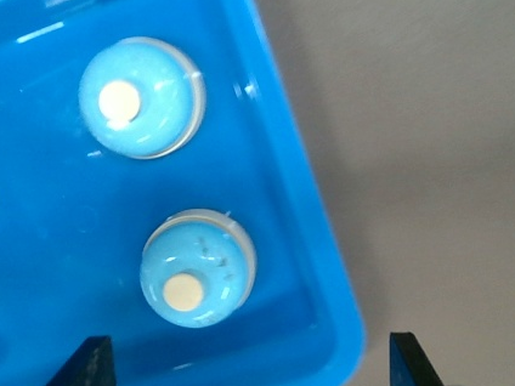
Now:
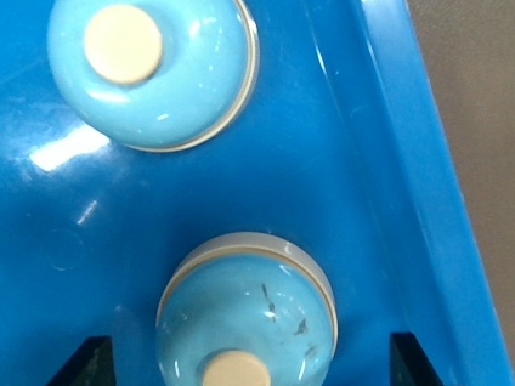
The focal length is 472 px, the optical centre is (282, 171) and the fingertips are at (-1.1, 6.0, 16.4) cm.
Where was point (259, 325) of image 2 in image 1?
[197, 260]
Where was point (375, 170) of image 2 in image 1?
[272, 170]
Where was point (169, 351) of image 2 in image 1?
[147, 276]
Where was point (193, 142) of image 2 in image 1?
[163, 153]
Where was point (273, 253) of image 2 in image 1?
[210, 220]
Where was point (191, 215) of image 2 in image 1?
[164, 198]
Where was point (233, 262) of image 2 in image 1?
[185, 226]
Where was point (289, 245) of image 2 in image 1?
[223, 216]
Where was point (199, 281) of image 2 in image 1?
[164, 237]
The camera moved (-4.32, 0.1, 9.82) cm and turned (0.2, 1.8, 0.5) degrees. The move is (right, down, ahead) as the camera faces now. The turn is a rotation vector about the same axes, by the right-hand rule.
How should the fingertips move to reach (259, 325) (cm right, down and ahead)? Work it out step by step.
Same point in image 1: (197, 260)
Lens distortion: small
With the camera's turn undone = (197, 260) rotated by (-0.2, -1.8, -0.5) degrees = (182, 263)
Shift in x = 182 - 259 = -77 px
Pixels from centre = 182 - 282 = -100 px
Depth = (focal length * move right - pixels from centre * move ahead) / shift = (472 * (-4.32) - (-100) * 9.82) / (-77) = (-2039.04 - (-982)) / (-77) = -1057.04 / (-77) = 13.7 cm
Right of the camera = (x - centre x) * depth / focal length = (259 - 282) * 13.7 / 472 = -0.7 cm
Down from the camera = (y - centre y) * depth / focal length = (325 - 171) * 13.7 / 472 = 4.5 cm
From the fingertips = (right, down, depth) - fingertips = (-0.7, 4.5, 13.7) - (-1.1, 6.0, 16.4) = (0.4, -1.5, -2.7) cm
Between the fingers? maybe
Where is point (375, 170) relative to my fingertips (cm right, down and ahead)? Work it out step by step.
Same point in image 1: (272, 170)
Lens distortion: small
With the camera's turn undone = (272, 170) rotated by (-0.2, -1.8, -0.5) degrees = (257, 172)
Shift in x = 257 - 375 = -118 px
Pixels from centre = 257 - 282 = -25 px
Depth = (focal length * move right - pixels from centre * move ahead) / shift = (472 * (-4.32) - (-25) * 9.82) / (-118) = (-2039.04 - (-245.5)) / (-118) = -1793.54 / (-118) = 15.2 cm
Right of the camera = (x - centre x) * depth / focal length = (375 - 282) * 15.2 / 472 = 3.0 cm
Down from the camera = (y - centre y) * depth / focal length = (170 - 171) * 15.2 / 472 = 0.0 cm
From the fingertips = (right, down, depth) - fingertips = (3.0, 0.0, 15.2) - (-1.1, 6.0, 16.4) = (4.1, -6.0, -1.2) cm
Between the fingers? no
